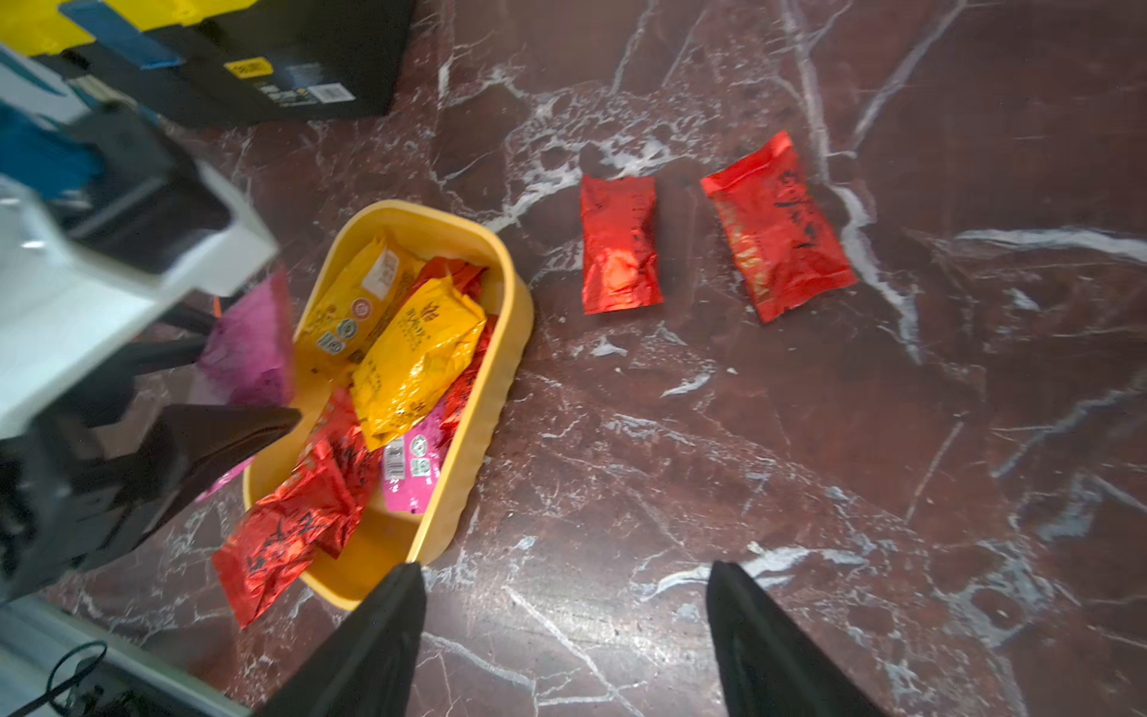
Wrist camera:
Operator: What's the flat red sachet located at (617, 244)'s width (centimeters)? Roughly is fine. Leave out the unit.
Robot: 5
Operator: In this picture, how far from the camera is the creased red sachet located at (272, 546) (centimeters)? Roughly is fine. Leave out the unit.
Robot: 25
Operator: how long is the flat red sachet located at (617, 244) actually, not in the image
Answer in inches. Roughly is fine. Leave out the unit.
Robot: 4
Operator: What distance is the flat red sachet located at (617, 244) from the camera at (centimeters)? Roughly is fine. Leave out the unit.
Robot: 27
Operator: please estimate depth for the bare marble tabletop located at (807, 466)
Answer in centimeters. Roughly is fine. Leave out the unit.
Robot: 24
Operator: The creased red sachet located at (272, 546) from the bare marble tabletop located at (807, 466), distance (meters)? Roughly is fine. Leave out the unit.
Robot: 0.33
